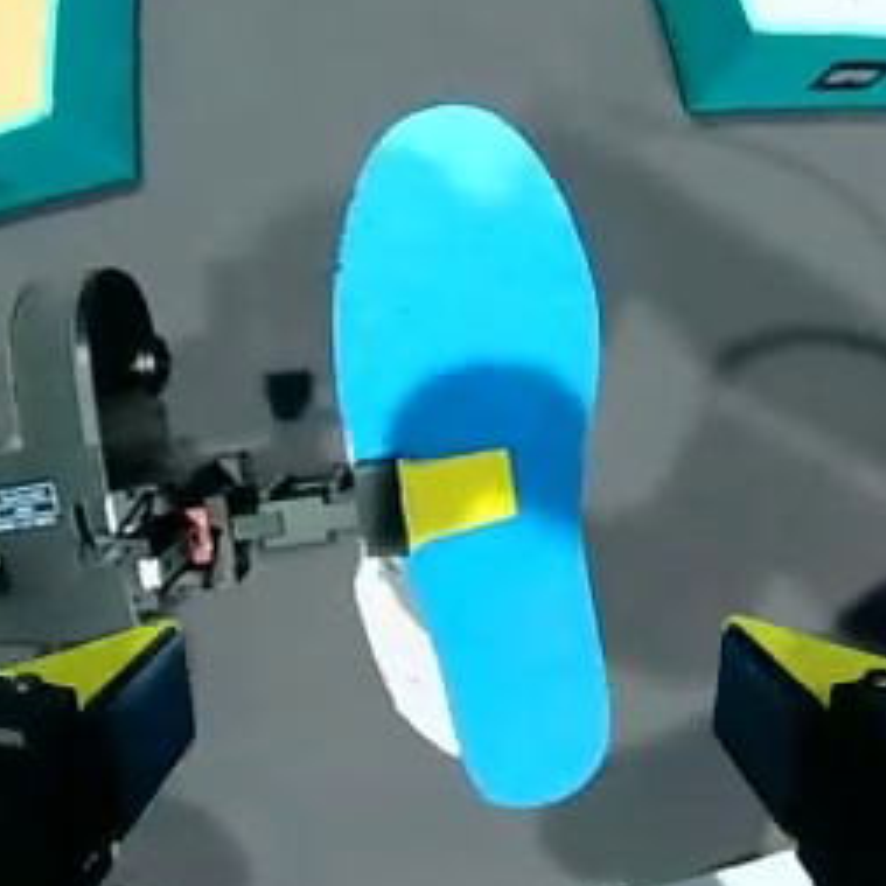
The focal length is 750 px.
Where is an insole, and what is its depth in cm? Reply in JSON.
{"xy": [474, 435], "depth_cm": 23.4}
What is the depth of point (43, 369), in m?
0.188
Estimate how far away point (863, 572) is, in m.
0.494
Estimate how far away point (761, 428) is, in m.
0.497
